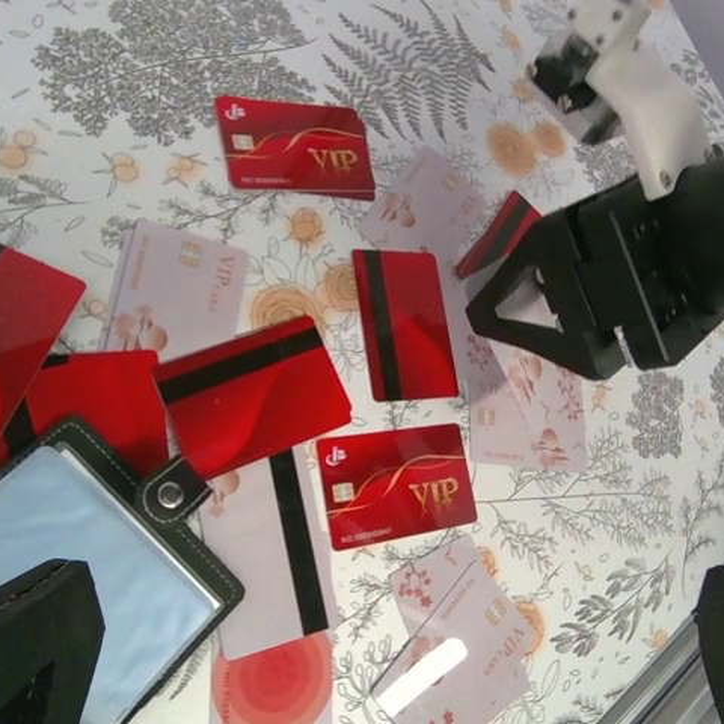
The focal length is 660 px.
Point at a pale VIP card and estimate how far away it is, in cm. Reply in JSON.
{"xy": [180, 278], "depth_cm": 30.6}
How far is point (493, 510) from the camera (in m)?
0.357
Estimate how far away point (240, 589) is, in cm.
27.5
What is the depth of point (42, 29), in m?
0.310
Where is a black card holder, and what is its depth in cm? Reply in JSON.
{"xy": [144, 496], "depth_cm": 24.2}
